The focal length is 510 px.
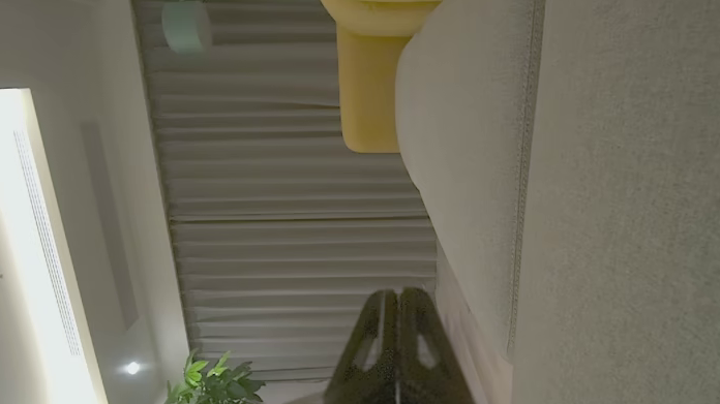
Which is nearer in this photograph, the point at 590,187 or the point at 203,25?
the point at 590,187

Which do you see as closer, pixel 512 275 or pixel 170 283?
pixel 512 275

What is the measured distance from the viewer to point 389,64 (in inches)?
107.45

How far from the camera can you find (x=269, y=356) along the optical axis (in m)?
4.164

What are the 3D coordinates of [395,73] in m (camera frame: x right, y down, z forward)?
(0.189, -0.656, 2.727)

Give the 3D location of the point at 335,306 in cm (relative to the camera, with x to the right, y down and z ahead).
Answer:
(-19.5, 84.2, 406.0)

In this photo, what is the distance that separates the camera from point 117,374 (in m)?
3.579

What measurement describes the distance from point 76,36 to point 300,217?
5.924 ft

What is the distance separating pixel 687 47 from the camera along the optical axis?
0.627 feet

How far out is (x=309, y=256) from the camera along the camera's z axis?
3.967 meters

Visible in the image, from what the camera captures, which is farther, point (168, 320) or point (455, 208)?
point (168, 320)

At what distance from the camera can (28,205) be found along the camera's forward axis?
9.832 ft

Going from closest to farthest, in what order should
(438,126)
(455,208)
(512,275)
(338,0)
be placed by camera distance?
(512,275) < (455,208) < (438,126) < (338,0)

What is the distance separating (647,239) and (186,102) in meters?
3.819

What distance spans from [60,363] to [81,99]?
165.1 cm

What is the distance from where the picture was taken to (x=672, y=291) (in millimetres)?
189

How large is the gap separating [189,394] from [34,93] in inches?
80.48

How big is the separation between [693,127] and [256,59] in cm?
369.1

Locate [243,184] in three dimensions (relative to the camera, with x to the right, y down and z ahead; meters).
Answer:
(-0.847, -0.120, 3.847)

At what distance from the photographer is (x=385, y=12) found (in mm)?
1679

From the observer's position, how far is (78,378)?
3213 mm

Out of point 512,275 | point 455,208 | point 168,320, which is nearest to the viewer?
point 512,275

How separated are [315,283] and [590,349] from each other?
12.561ft
